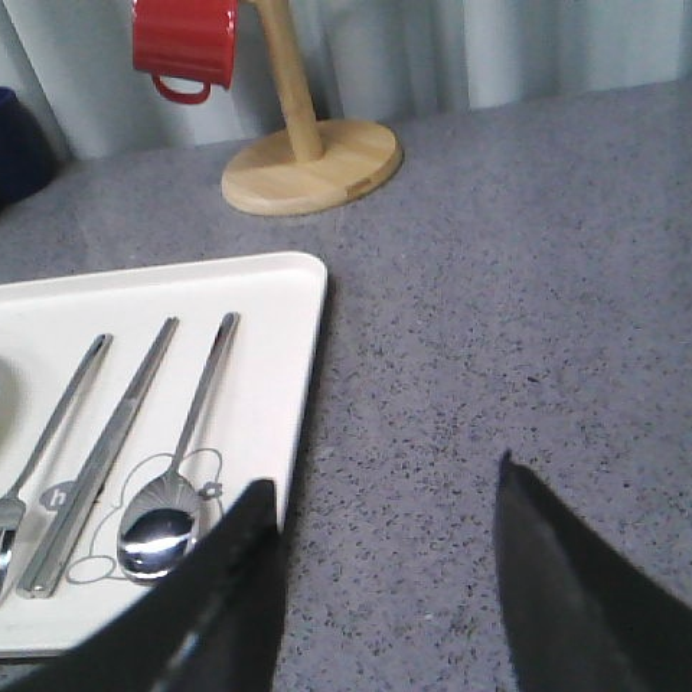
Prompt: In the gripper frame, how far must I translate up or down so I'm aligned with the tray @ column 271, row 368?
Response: 8.6 centimetres down

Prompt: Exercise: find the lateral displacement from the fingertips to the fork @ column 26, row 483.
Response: 17.7 centimetres left

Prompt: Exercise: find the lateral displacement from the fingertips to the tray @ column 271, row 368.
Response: 6.2 centimetres left

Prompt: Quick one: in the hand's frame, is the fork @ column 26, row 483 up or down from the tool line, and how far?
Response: 12.5 centimetres down

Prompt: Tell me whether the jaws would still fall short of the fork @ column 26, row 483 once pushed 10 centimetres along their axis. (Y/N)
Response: Y

